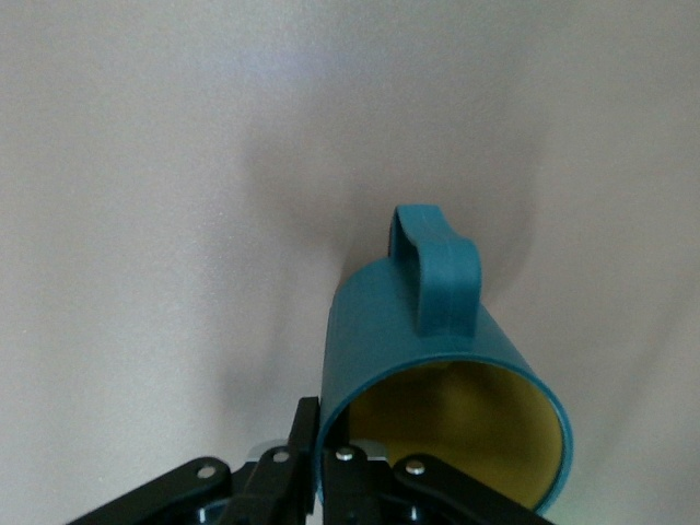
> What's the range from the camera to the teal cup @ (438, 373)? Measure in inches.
8.2 inches.
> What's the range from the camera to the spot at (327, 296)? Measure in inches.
7.7 inches.
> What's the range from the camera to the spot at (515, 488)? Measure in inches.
5.9 inches.
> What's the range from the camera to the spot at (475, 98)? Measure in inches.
6.8 inches.
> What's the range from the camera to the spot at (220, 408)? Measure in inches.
8.4 inches.
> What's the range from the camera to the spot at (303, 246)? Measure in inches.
7.4 inches.
